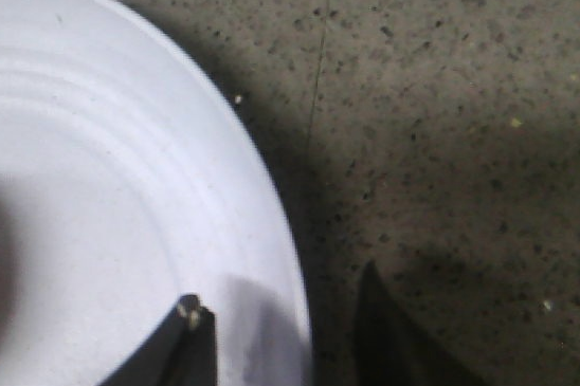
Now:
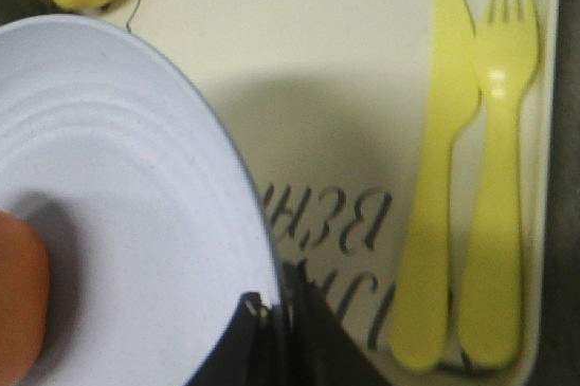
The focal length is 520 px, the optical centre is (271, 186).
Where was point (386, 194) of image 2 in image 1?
out of view
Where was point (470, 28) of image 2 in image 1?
out of view
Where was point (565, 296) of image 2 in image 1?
out of view
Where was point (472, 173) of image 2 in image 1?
out of view
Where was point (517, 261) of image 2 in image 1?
out of view
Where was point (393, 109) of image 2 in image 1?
out of view
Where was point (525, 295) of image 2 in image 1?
out of view
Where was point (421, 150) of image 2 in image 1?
out of view
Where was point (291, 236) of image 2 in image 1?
out of view
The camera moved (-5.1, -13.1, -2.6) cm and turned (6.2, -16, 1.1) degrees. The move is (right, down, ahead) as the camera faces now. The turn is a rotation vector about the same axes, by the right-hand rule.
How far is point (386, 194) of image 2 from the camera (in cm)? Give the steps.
In image 1: out of view, so can't triangulate
Estimated depth ≈ 23.8 cm
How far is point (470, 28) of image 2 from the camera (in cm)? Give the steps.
In image 1: out of view, so can't triangulate
Estimated depth ≈ 24.1 cm
